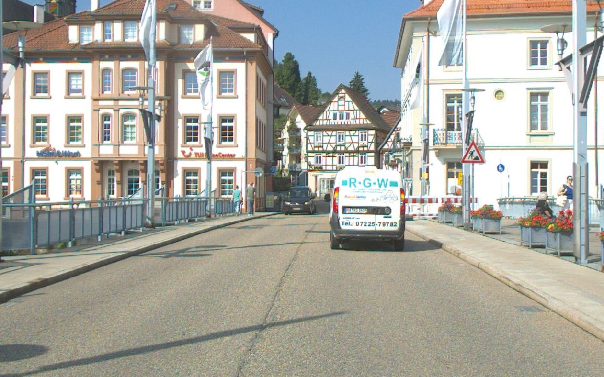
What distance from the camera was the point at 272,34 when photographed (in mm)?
62595

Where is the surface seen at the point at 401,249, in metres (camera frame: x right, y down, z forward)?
(2.34, 1.37, 18.23)

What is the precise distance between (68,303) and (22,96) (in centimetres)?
4793

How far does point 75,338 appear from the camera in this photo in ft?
25.7

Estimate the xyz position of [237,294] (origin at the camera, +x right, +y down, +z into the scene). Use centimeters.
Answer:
(-88, 139, 1066)

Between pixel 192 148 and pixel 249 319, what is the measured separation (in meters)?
45.3

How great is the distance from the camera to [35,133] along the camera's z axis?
54672 millimetres

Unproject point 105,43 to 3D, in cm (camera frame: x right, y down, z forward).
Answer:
(-1340, -945, 5335)

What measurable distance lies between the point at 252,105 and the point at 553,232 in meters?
38.7

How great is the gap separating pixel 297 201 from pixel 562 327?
135 feet

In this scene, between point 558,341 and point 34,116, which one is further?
point 34,116

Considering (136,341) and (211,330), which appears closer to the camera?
(136,341)

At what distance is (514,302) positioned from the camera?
33.0 feet

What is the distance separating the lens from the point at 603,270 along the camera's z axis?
12.7 meters

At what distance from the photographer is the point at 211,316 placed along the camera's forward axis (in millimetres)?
9063

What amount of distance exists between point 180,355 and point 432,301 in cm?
422

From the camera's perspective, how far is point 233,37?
54387 mm

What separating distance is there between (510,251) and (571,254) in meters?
1.42

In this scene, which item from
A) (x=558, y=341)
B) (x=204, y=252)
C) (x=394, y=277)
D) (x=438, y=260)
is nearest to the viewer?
(x=558, y=341)

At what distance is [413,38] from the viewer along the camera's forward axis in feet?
141

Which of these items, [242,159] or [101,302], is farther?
[242,159]

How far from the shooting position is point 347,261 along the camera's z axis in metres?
15.3

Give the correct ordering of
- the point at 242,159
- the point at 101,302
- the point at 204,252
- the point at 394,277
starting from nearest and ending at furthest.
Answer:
the point at 101,302, the point at 394,277, the point at 204,252, the point at 242,159
